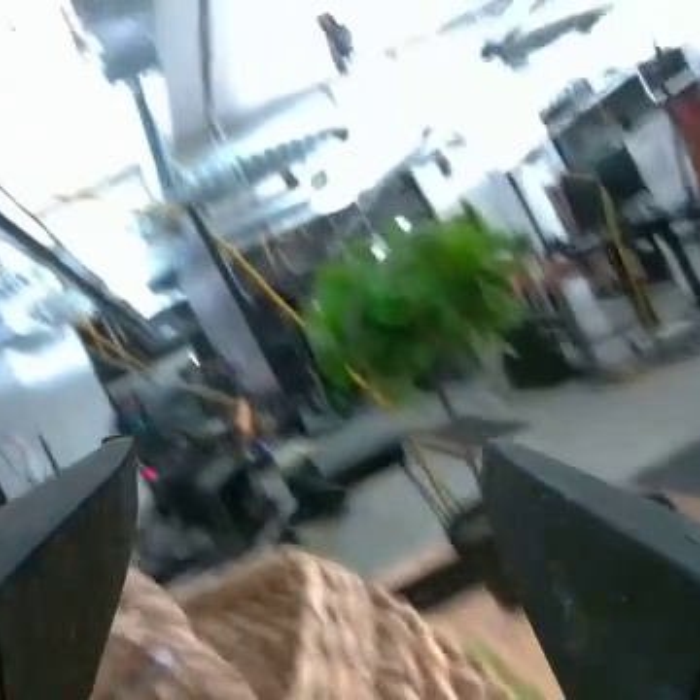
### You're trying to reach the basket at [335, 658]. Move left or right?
To center on the basket at [335, 658], the arm must translate right.

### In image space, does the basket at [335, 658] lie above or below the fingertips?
In the frame, the basket at [335, 658] is below the fingertips.

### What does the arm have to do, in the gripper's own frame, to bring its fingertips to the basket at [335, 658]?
In the gripper's own frame, the offset from the fingertips to the basket at [335, 658] is 2.0cm to the right, 15.0cm down and 9.9cm forward.

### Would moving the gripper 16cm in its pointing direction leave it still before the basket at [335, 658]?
no

